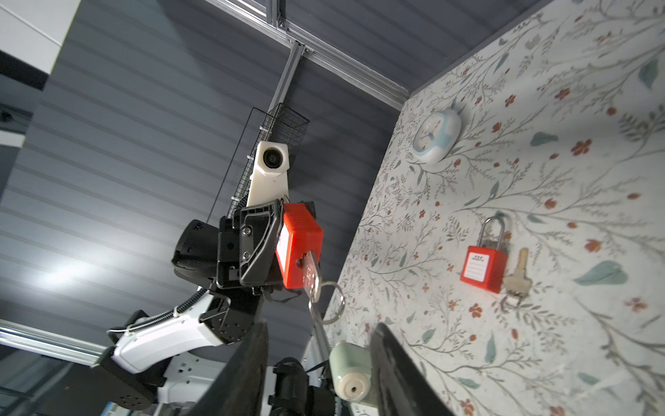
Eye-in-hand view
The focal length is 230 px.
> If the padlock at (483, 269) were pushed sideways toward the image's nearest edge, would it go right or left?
Right
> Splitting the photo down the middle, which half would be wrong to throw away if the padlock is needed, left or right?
Right
